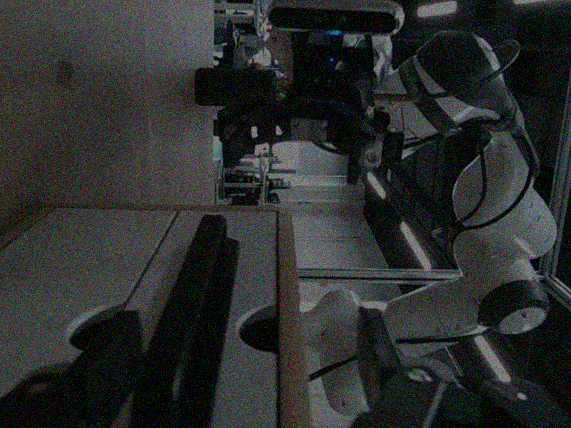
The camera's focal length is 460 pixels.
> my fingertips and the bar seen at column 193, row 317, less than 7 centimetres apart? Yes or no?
Yes
